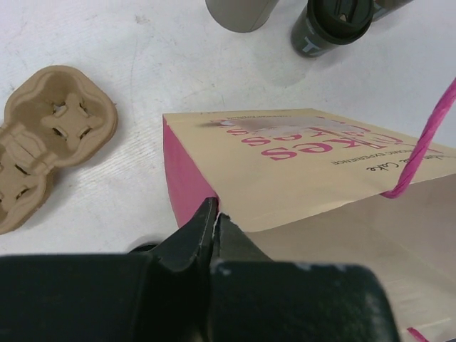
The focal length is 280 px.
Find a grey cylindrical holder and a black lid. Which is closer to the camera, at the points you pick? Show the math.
Grey cylindrical holder: pixel (239, 16), depth: about 38.4 cm
Black lid: pixel (344, 19), depth: about 34.7 cm
Comparison: 34.7 < 38.4
Closer: black lid
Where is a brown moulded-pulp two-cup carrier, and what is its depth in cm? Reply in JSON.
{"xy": [60, 119], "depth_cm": 35.9}
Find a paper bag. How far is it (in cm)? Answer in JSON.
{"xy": [298, 177], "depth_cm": 14.9}
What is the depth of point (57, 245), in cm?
37.5
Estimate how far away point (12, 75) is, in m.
0.36
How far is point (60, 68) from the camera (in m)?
0.32
